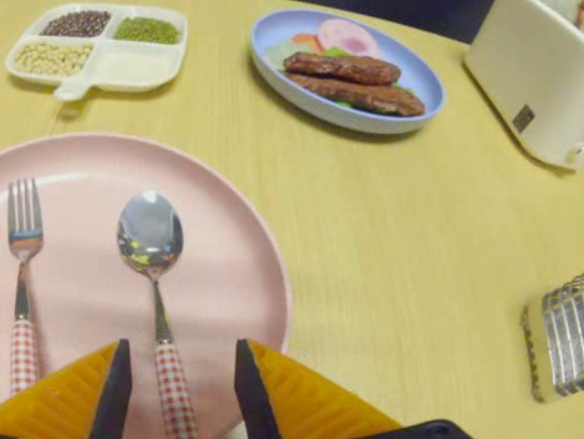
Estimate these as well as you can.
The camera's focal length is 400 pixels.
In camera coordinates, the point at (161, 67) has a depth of 305 mm.
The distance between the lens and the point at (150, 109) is 289 mm.
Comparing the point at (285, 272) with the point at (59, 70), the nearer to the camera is the point at (285, 272).
